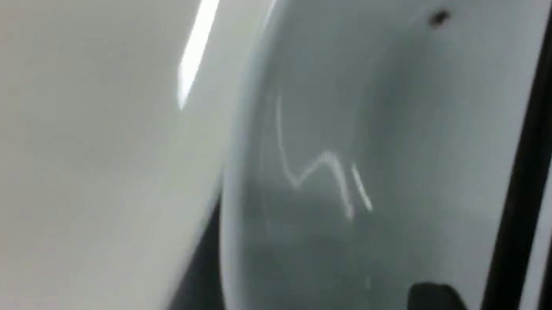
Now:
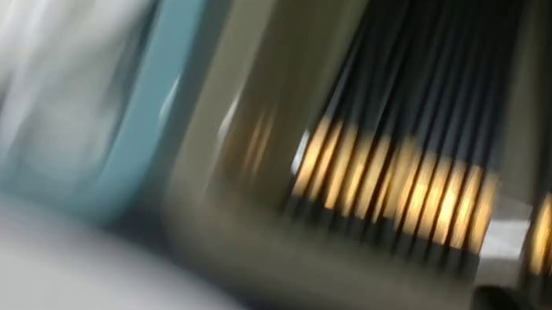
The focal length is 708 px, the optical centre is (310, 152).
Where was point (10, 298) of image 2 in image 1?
out of view
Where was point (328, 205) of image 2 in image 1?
out of view
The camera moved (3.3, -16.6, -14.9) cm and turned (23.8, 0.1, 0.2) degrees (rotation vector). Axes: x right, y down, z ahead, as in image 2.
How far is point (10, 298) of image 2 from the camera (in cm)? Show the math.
In image 1: out of view, so can't triangulate
Depth by eye ≈ 30.8 cm
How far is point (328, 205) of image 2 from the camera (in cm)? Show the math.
In image 1: out of view, so can't triangulate
Depth by eye ≈ 30.7 cm
